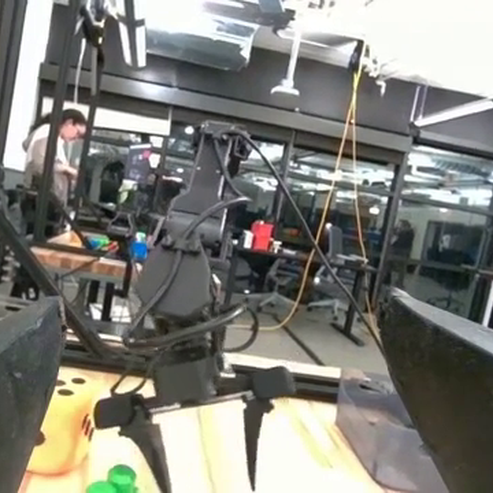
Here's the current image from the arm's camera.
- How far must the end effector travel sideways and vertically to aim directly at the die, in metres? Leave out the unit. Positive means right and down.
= -0.130, 0.275
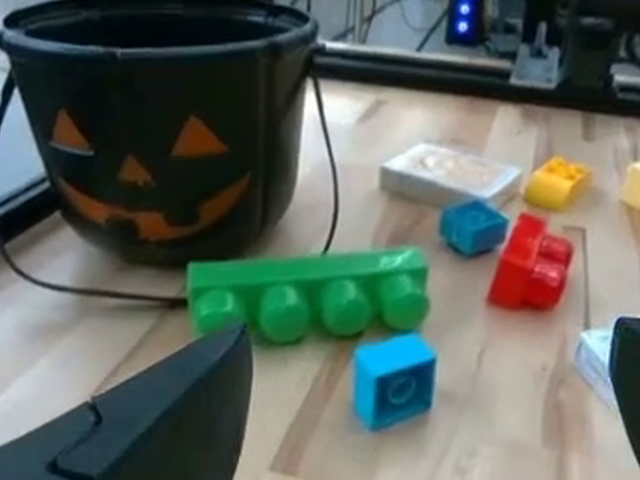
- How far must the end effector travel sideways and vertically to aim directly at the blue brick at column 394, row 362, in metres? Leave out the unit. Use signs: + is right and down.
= -0.004, 0.095
